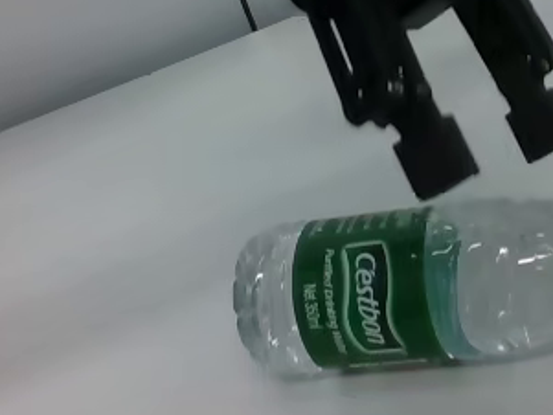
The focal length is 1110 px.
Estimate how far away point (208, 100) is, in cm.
76.7
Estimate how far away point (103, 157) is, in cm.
72.8
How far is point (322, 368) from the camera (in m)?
0.44
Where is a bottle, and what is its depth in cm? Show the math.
Position in the image: (458, 281)
Opposite edges: (461, 200), (476, 363)
Span in pixels = sqrt((476 - 461)**2 + (363 - 200)**2) = 164 px
Real span ~ 6.1 cm
Depth = focal length * real span / span in pixels = 1110 * 6.1 / 164 = 41.3 cm
